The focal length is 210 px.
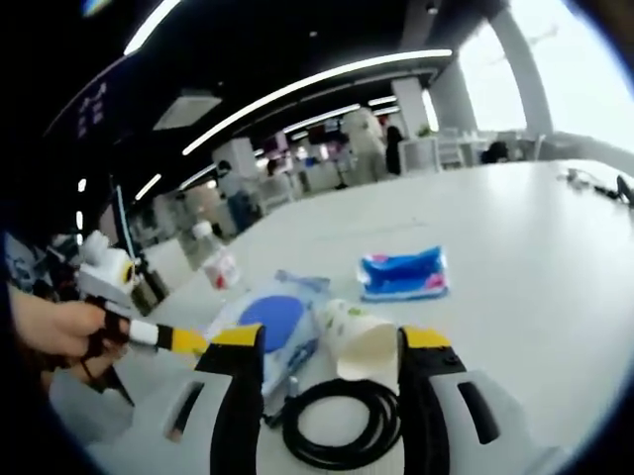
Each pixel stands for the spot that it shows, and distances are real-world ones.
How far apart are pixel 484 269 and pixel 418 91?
5.686m

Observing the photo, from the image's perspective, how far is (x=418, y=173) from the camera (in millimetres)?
1840

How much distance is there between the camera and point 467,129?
127.63 inches

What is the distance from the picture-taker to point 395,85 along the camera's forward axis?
13.219 feet

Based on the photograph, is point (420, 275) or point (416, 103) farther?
point (416, 103)

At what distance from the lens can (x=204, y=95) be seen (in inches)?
85.52

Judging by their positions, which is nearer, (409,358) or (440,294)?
(409,358)

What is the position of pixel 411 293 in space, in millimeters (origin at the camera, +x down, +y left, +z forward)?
(79, -116, 270)

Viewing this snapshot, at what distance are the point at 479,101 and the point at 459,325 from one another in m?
4.269

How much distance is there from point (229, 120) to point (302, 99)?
1.871m

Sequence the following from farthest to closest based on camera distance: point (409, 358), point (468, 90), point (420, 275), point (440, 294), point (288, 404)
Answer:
1. point (468, 90)
2. point (420, 275)
3. point (440, 294)
4. point (288, 404)
5. point (409, 358)

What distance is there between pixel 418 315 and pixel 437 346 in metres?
0.179

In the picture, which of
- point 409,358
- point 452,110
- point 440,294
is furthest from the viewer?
point 452,110

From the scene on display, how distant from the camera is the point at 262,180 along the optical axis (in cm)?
291.0

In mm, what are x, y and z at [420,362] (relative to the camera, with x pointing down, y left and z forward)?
(51, -37, 68)

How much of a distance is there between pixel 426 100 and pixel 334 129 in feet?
10.660

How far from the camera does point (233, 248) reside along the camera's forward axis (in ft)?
2.410

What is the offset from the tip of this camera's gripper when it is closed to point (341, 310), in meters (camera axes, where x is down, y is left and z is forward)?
(0.022, -0.003, 0.086)

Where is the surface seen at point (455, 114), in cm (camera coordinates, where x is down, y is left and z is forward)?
(-274.4, -283.5, 346.8)

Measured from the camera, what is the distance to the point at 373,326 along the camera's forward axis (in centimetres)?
17.1

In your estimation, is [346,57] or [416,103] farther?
[416,103]

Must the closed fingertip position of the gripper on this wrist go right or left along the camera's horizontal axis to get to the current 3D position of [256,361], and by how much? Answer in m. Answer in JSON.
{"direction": "left", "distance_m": 0.041}

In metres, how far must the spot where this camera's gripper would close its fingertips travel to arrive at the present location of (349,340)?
0.052

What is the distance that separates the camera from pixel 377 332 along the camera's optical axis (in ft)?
0.569

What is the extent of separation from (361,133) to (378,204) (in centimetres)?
215.9

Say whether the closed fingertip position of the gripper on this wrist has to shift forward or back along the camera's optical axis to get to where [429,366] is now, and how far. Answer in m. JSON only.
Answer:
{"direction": "back", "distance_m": 0.065}

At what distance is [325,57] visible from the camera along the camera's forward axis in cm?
258.2
